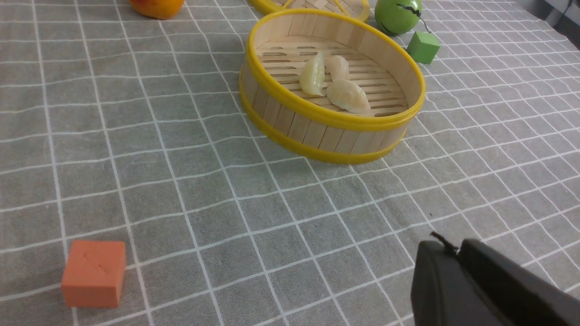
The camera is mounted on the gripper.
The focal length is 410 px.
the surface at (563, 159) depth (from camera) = 24.5 in.
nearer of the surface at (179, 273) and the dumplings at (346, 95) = The surface at (179, 273).
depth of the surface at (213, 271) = 13.6 in.
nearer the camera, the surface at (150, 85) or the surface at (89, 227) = The surface at (89, 227).
